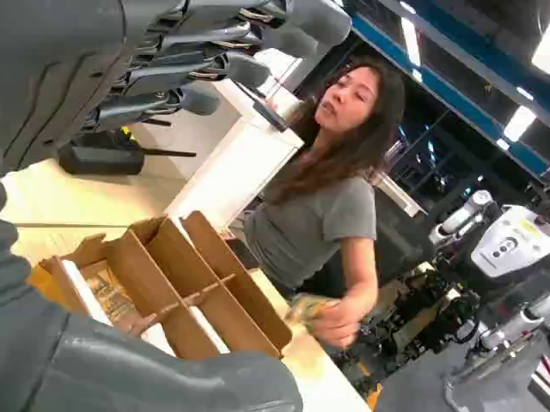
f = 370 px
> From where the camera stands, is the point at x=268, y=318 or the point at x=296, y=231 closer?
the point at x=268, y=318
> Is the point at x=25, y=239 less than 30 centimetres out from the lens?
no
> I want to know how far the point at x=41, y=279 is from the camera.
about 34.3 centimetres
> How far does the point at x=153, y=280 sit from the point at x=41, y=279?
about 10.2 centimetres
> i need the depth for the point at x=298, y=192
about 91.4 centimetres
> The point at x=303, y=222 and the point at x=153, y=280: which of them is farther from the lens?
the point at x=303, y=222
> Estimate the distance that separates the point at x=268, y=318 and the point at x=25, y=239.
about 30.2 centimetres
